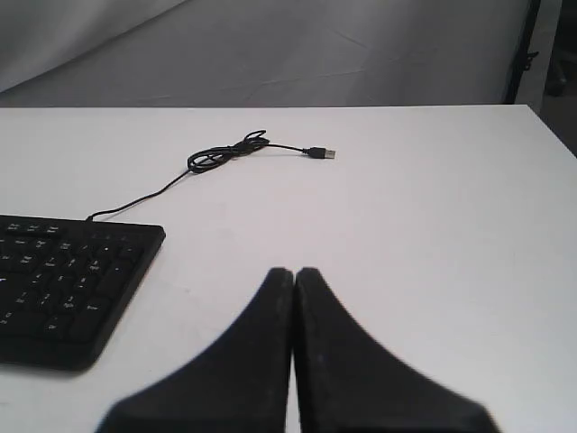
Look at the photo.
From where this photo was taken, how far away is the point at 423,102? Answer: about 114.7 cm
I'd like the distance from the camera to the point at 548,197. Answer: about 47.4 cm
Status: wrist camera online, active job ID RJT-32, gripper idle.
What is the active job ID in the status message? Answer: RJT-32
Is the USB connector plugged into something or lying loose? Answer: The USB connector is lying loose, not plugged into anything.
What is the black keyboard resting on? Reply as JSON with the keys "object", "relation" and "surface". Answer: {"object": "black keyboard", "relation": "on", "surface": "white tabletop"}
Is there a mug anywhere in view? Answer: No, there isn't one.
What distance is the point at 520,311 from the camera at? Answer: about 34.5 cm
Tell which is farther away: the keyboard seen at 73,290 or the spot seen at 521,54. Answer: the spot seen at 521,54
